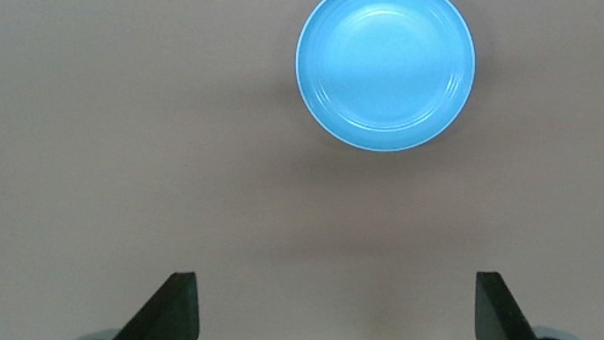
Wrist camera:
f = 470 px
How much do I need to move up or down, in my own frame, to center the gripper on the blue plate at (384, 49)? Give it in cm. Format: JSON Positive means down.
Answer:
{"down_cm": -9.1}
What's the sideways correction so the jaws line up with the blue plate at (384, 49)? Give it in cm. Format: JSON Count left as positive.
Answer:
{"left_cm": -2.8}
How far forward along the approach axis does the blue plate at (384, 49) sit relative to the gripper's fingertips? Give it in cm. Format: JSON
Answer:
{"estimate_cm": 37.9}
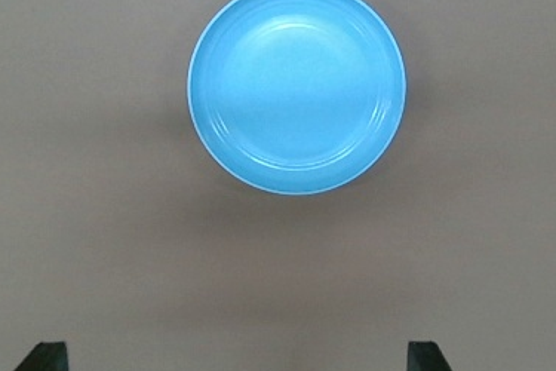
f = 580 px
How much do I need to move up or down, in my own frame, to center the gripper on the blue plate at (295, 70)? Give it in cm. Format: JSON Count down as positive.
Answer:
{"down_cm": -9.1}
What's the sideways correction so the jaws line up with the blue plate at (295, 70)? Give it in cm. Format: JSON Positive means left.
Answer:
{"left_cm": -2.8}
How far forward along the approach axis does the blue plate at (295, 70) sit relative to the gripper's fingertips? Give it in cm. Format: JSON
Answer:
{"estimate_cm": 37.9}
